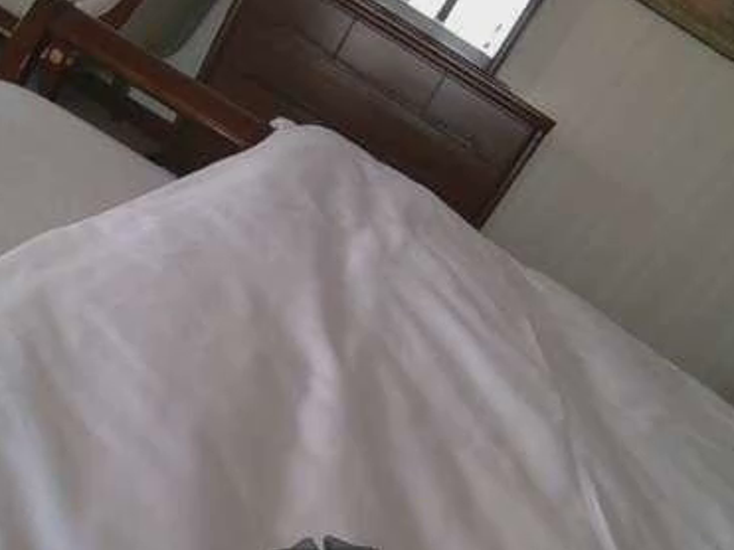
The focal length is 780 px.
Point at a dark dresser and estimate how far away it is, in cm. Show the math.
Position in the image: (305, 50)
Opposite edges: (231, 12), (521, 167)
Size in pixels = sqrt((521 - 231)**2 + (167 - 12)**2) = 329 px
Actual size ~ 114.1 cm
Depth = focal length * actual size / size in pixels = 780 * 114.1 / 329 = 270.5 cm
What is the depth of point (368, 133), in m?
2.761
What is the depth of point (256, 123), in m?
1.354
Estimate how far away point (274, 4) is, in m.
2.665
